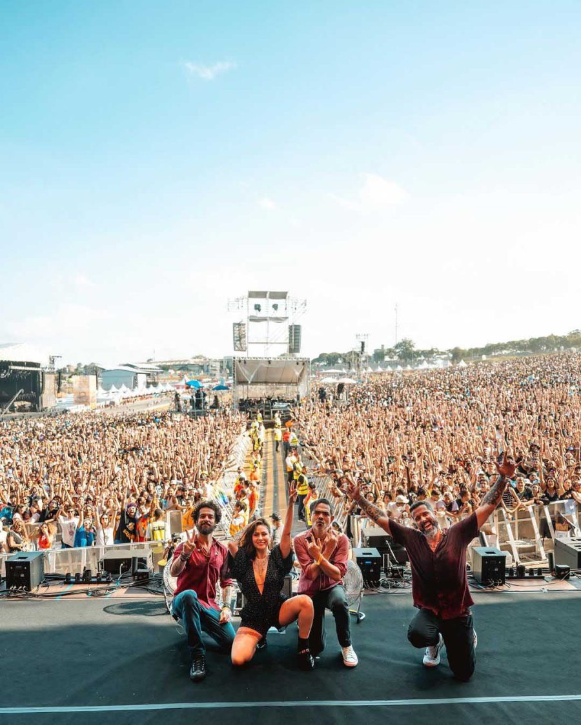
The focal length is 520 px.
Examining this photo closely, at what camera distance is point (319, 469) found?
37.2 ft

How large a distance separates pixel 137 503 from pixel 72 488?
2.76 m

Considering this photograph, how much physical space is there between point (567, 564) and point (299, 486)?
197 inches

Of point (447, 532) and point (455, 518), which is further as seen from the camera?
point (455, 518)

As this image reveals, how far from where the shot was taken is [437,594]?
3385 mm

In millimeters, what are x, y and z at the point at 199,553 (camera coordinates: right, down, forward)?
(-664, 1386, 3746)

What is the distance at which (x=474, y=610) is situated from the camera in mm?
4312

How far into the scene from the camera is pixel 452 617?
330cm

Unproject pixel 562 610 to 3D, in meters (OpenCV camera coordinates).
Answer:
(2.25, 2.05, 4.26)

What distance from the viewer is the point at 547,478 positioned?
899cm

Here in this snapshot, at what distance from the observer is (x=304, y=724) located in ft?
9.11

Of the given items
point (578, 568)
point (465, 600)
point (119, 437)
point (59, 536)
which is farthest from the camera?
point (119, 437)

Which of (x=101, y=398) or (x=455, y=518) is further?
(x=101, y=398)

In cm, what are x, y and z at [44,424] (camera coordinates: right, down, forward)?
(-1312, 332, 2747)

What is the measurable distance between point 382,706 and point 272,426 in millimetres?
25112

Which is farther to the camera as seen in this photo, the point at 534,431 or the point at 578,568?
the point at 534,431

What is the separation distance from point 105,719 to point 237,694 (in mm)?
744

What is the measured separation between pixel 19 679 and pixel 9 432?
82.3 feet

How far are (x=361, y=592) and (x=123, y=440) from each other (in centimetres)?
1579

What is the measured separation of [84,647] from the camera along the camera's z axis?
372 cm

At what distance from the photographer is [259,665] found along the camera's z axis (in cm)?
342

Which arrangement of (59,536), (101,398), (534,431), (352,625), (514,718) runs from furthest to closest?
(101,398), (534,431), (59,536), (352,625), (514,718)

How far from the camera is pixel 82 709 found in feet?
9.67
